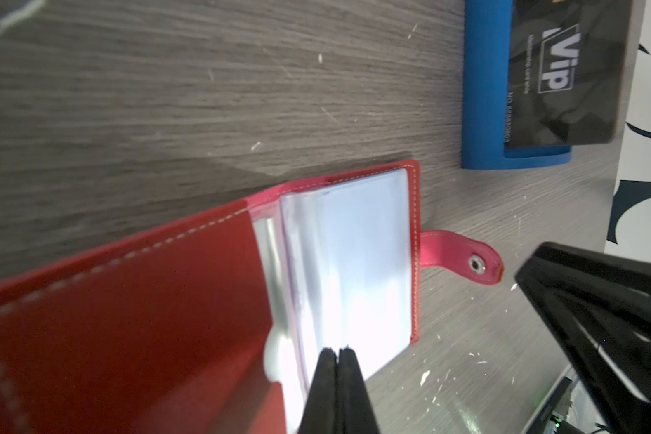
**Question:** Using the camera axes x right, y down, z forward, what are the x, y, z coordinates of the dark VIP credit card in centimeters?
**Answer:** (12.4, -9.6, 14.3)

